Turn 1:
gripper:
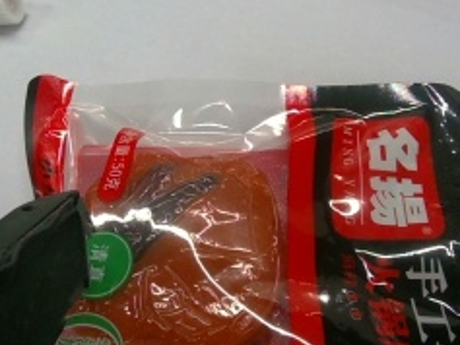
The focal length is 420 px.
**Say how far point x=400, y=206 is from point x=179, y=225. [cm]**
About 6 cm apart.

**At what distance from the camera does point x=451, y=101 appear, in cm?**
The depth is 14 cm.

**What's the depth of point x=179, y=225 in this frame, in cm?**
Roughly 11 cm.

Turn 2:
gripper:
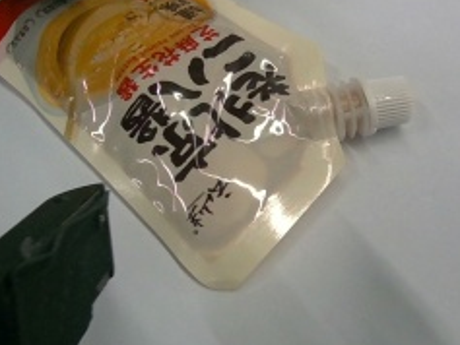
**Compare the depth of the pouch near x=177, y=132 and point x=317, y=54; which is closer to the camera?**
The pouch near x=177, y=132 is closer to the camera.

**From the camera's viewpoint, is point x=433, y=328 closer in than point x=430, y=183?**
yes

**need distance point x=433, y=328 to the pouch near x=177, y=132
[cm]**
Estimated: 10 cm.

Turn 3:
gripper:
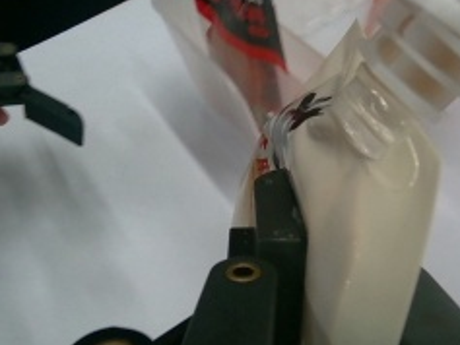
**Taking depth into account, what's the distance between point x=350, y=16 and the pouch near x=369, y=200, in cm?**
approx 33 cm

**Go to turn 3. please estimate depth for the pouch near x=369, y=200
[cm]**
It's 7 cm away.

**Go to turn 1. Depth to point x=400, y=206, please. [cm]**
Approximately 12 cm.

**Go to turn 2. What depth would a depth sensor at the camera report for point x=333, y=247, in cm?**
Close to 13 cm.

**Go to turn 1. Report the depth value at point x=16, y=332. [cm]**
The depth is 7 cm.

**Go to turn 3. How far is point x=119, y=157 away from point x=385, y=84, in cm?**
Straight line: 27 cm.

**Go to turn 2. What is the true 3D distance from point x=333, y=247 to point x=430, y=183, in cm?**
Around 4 cm.

